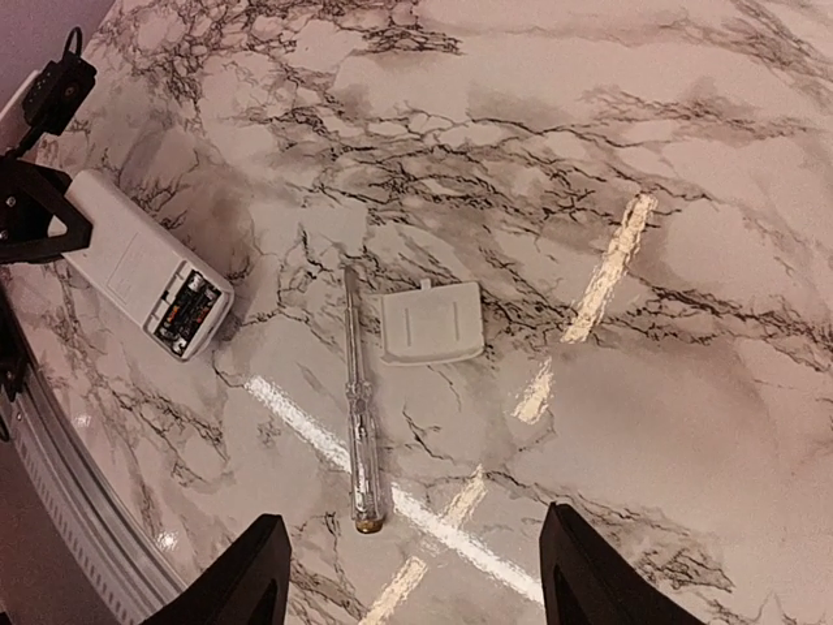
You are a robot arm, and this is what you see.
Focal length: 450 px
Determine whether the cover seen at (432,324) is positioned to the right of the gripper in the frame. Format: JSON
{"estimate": true}
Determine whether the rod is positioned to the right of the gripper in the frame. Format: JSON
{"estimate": false}
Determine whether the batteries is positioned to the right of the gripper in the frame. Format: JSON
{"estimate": false}
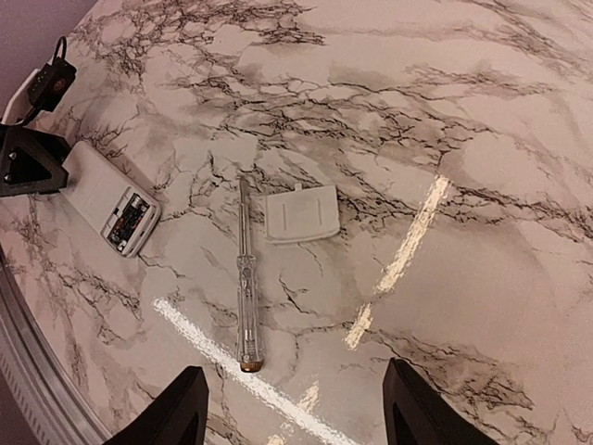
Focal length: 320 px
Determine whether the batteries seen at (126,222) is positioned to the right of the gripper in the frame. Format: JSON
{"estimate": false}
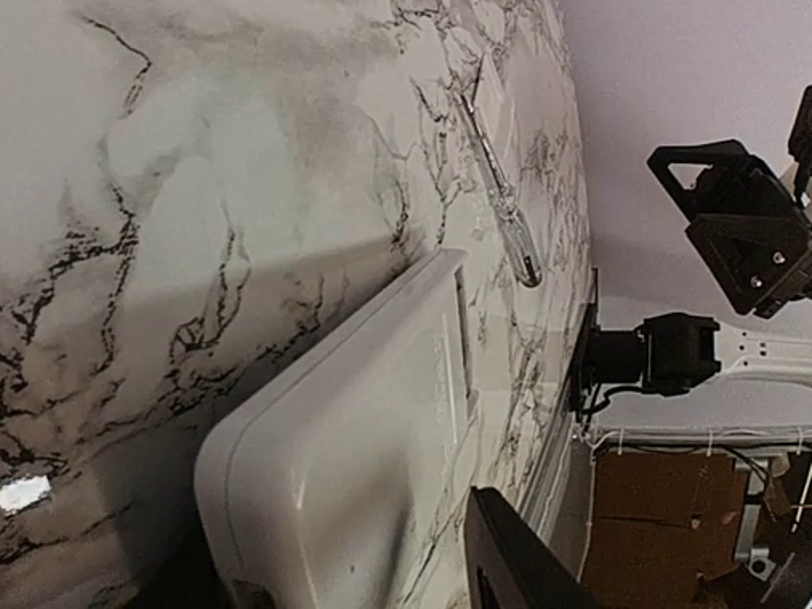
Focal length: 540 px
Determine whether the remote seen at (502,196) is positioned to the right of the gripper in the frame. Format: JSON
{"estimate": true}
